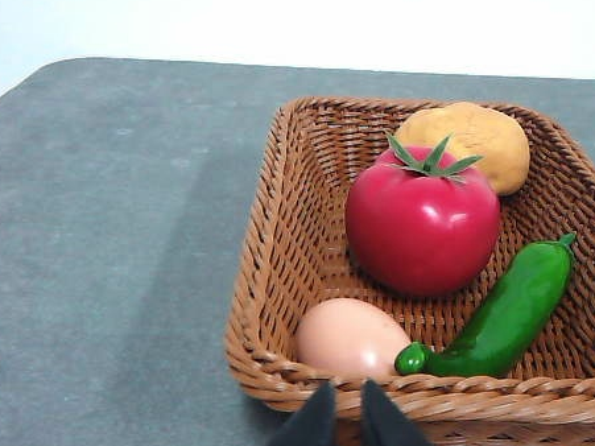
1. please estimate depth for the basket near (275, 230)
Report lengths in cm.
About 29 centimetres.
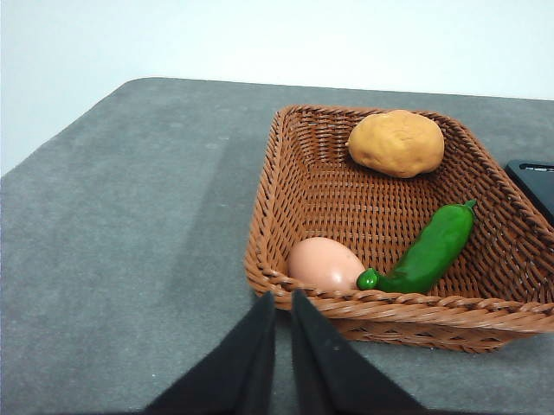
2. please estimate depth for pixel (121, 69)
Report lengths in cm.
About 70 centimetres.
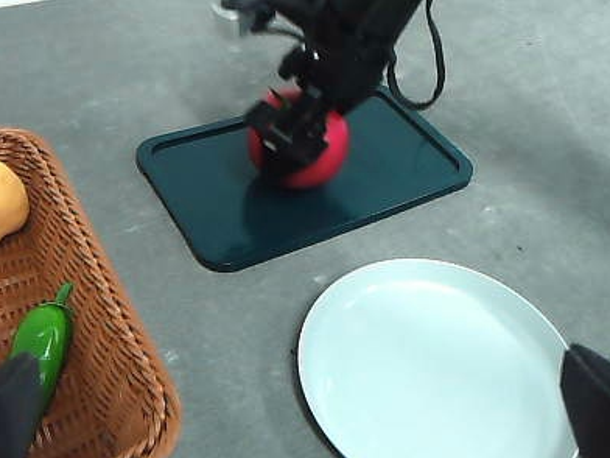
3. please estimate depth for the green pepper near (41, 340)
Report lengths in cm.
About 42 centimetres.
